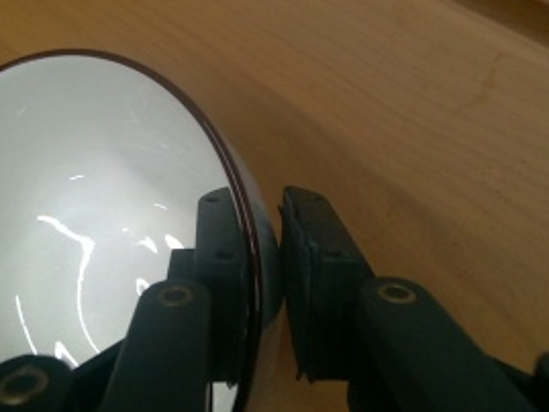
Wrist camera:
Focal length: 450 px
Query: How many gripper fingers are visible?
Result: Two fingers.
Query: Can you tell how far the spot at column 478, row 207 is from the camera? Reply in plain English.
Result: Around 148 mm.
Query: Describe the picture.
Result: A dark two-fingered gripper straddles the brown rim of a shiny, whitish bowl on a wooden surface.
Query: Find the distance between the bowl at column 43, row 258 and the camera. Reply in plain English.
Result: Roughly 122 mm from the viewpoint.
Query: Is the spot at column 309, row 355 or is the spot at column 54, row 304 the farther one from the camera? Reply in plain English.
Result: I'd go with the spot at column 54, row 304.
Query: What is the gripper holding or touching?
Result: The gripper's fingers are on either side of the rim of a white bowl with a brown edge.
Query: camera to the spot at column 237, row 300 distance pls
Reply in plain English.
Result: I'd estimate 69 mm.
